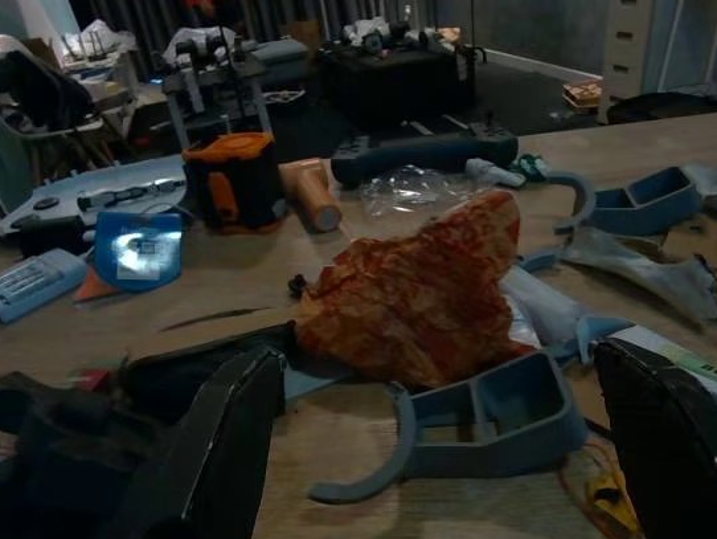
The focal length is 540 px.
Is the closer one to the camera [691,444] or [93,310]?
[691,444]

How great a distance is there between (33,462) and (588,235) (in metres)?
0.361

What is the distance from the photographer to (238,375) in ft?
0.300

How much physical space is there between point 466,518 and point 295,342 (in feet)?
0.487

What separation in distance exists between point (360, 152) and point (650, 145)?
1.073 feet

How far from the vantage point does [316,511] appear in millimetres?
263

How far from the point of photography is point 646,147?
0.586 metres

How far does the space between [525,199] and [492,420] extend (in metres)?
0.293

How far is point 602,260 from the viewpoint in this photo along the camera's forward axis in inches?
15.04

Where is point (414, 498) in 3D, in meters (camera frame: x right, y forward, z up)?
(0.028, 0.260, -0.111)

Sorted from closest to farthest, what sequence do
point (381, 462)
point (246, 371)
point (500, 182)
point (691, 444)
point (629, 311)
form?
point (691, 444) < point (246, 371) < point (381, 462) < point (629, 311) < point (500, 182)

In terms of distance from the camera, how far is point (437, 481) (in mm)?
266

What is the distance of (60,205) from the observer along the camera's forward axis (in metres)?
0.654

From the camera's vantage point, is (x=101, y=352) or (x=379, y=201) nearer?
(x=101, y=352)

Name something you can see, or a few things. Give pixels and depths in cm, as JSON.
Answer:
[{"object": "red wrapper", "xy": [416, 301], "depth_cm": 31.5}]

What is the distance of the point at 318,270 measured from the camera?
0.457 m

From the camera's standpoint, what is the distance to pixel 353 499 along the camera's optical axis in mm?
242

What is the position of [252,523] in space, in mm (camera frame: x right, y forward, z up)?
(-17, 87, -41)
